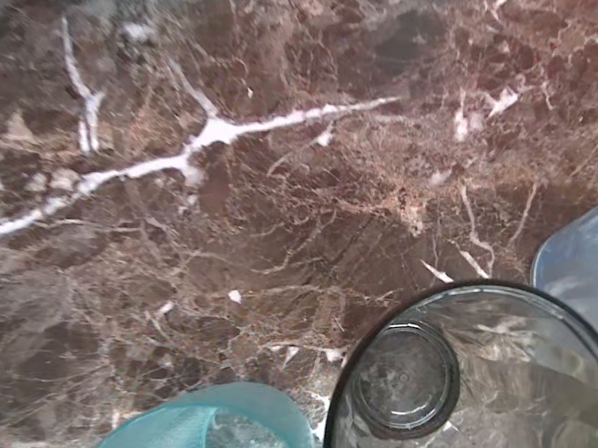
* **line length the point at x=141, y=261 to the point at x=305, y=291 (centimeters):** 9
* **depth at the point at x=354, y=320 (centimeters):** 25
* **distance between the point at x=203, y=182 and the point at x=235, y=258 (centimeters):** 4
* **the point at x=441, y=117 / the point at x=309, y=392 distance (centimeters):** 16
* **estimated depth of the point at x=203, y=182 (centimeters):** 27
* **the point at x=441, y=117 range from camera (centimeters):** 27
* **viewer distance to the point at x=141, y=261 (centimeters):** 27
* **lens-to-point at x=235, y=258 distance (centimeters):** 26
